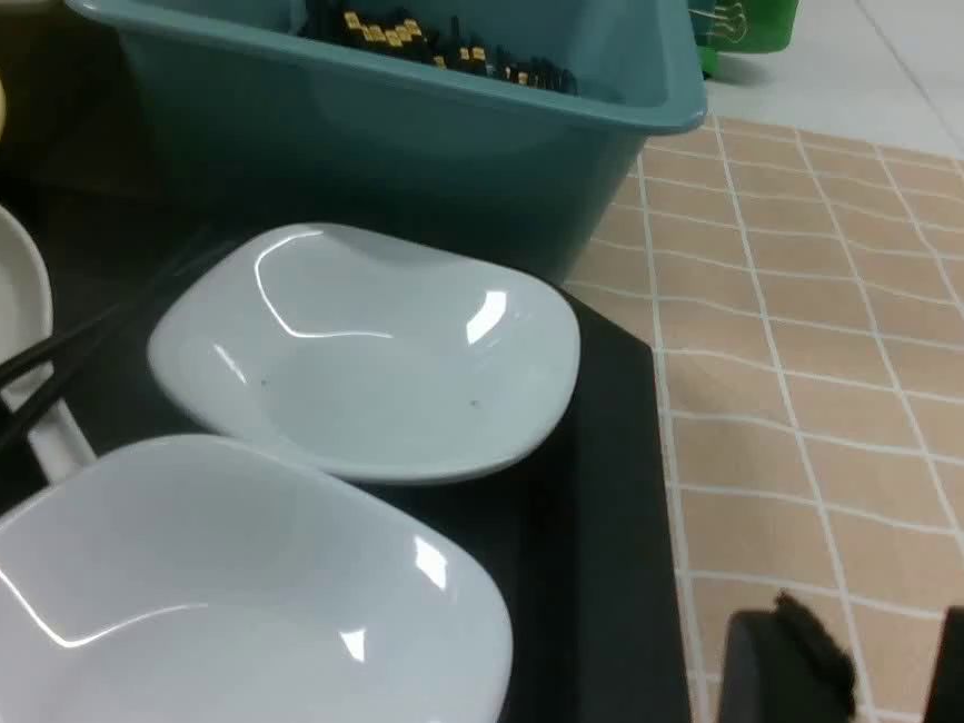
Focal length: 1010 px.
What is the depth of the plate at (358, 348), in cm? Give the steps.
True size ~ 13.5 cm
Edges: (173, 306), (564, 409)
Size in the image = sqrt((564 - 173)**2 + (409 - 306)**2) = 404 px
Distance = focal length * true size / size in the image = 1010 * 13.5 / 404 = 33.8 cm
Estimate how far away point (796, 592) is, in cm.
32.9
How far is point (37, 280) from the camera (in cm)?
35.8
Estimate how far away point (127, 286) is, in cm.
38.6
